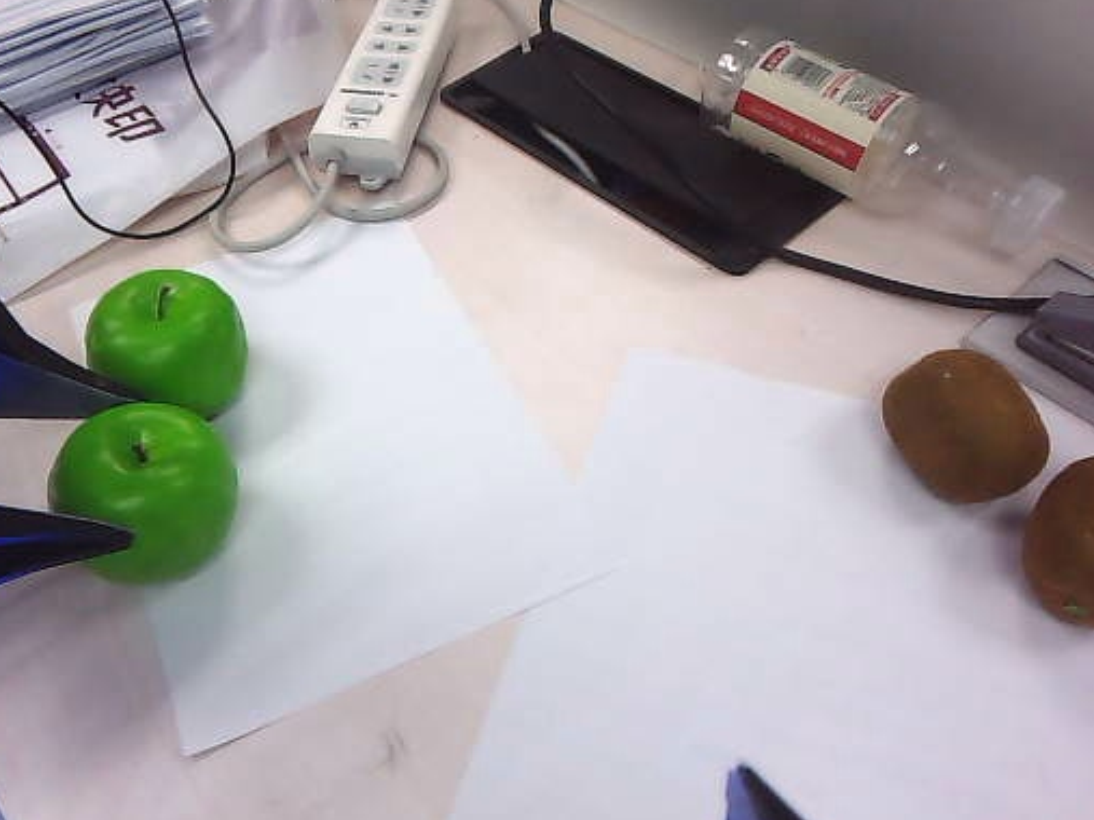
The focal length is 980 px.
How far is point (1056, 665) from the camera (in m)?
0.41
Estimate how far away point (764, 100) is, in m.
0.58
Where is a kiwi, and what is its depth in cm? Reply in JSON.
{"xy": [965, 426], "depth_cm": 43.0}
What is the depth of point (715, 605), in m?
0.44
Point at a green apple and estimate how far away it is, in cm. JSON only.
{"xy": [145, 469], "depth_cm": 42.0}
